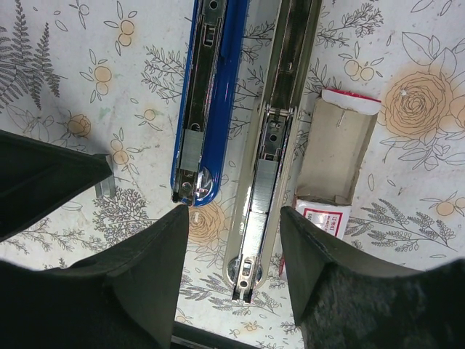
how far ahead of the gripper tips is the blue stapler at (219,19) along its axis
Projected onto the approach axis, the distance from the fingertips to the blue stapler at (219,19) comes to 8.4 cm.

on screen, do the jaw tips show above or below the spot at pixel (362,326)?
The jaw tips appear above the spot at pixel (362,326) in the picture.

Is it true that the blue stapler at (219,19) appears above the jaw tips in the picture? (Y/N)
Y.

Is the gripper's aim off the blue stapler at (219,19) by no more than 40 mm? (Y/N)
N

